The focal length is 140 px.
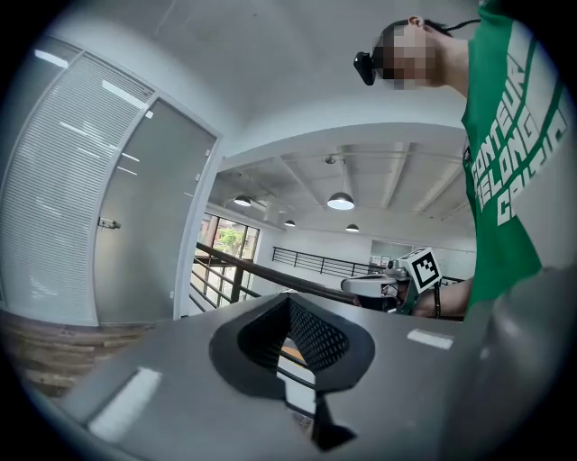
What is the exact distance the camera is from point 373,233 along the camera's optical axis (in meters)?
5.158

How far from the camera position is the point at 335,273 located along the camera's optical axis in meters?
5.619

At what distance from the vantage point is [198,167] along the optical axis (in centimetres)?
128.0

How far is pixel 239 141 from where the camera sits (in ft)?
4.980

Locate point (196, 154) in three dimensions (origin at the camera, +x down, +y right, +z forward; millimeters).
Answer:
(-799, -1009, 1231)

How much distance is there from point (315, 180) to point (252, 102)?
2940 mm

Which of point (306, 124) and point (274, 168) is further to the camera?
point (274, 168)

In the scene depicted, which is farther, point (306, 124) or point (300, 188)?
point (300, 188)

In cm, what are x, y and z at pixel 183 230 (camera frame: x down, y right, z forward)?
(3.6, -110.9, 122.9)

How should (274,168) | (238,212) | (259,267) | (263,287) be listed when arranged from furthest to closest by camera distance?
(263,287) > (238,212) > (274,168) > (259,267)

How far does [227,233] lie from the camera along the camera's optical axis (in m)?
5.245

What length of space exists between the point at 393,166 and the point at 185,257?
4480mm

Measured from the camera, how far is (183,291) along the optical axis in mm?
1187

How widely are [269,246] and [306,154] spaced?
4988mm

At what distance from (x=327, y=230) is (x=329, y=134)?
5.387 m

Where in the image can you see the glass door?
(167,225)

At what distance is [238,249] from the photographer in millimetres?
5746

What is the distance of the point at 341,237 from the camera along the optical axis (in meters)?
5.883
